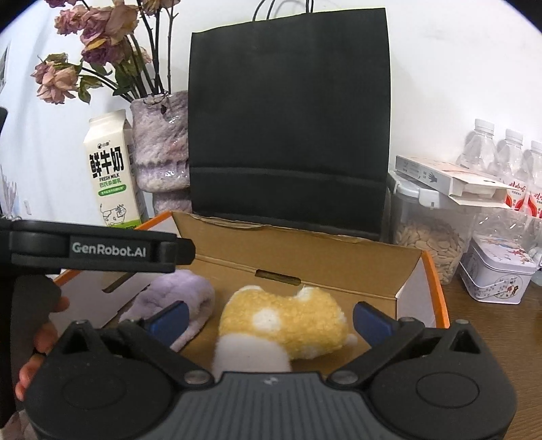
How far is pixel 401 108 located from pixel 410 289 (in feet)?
0.83

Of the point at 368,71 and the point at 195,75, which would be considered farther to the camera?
the point at 195,75

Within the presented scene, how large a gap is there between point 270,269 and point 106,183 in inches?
11.09

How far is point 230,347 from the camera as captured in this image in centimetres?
15.6

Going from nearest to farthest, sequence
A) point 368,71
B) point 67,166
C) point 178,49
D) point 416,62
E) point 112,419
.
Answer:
point 112,419 → point 368,71 → point 416,62 → point 178,49 → point 67,166

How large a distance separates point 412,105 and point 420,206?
6.58 inches

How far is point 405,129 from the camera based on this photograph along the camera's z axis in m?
0.30

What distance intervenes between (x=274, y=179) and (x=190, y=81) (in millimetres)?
175

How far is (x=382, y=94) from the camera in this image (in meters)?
0.20

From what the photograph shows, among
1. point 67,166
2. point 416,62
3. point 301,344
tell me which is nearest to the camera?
point 301,344

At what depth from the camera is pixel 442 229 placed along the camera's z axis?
9.55 inches

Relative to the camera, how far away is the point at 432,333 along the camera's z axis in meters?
0.08

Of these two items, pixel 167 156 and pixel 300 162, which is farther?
pixel 167 156

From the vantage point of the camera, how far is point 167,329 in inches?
3.99

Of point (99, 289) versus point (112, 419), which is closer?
point (112, 419)

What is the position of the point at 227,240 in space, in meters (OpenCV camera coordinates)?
(-0.056, -0.004, 0.310)

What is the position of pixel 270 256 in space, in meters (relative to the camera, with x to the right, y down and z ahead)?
(-0.002, 0.014, 0.294)

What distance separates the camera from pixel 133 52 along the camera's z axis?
0.738 ft

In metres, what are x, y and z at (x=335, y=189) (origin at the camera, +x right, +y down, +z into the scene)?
(0.069, -0.059, 0.266)

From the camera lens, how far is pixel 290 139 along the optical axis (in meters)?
0.26

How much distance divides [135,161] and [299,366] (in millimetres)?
351

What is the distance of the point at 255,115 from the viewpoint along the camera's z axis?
0.26 metres

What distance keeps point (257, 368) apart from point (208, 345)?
84 millimetres
